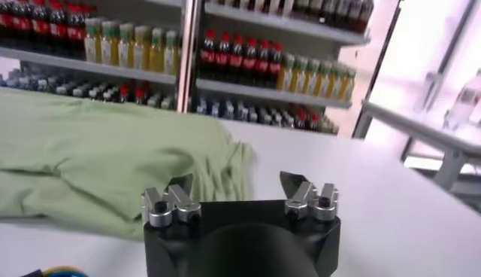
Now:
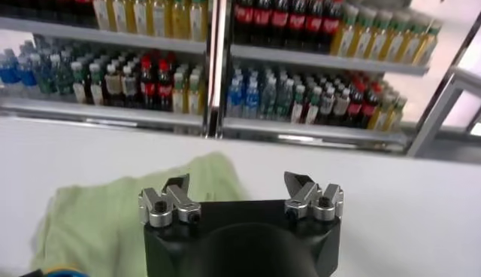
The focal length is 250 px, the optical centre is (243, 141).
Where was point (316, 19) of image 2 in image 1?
[263, 62]
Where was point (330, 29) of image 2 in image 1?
[274, 71]
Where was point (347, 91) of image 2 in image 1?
[291, 119]
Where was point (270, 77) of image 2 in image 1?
[229, 106]
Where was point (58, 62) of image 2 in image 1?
[45, 86]
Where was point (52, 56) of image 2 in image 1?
[39, 81]
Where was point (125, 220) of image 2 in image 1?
[117, 131]
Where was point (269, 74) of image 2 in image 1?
[228, 104]
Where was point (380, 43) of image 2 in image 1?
[313, 83]
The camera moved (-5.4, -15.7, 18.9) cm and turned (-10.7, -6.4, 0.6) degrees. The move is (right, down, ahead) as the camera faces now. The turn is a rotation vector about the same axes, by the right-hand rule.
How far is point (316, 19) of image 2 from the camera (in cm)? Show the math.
Match in image 1: (263, 62)
Lens distortion: small
Corrected for the turn = (263, 62) rotated by (10.7, 6.4, -0.6) degrees = (293, 5)
Shift in x = 293 - 316 = -23 px
Pixels from centre = 293 - 243 = 50 px
Depth = (focal length * move right - pixels from centre * move ahead) / shift = (250 * (-5.4) - 50 * 18.9) / (-23) = (-1350 - 945) / (-23) = -2295 / (-23) = 99.8 cm
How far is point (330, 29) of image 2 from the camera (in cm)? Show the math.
Match in image 1: (274, 71)
Lens distortion: small
Corrected for the turn = (274, 71) rotated by (10.7, 6.4, -0.6) degrees = (305, 14)
Shift in x = 305 - 330 = -25 px
Pixels from centre = 305 - 243 = 62 px
Depth = (focal length * move right - pixels from centre * move ahead) / shift = (250 * (-5.4) - 62 * 18.9) / (-25) = (-1350 - 1171.8) / (-25) = -2521.8 / (-25) = 100.9 cm
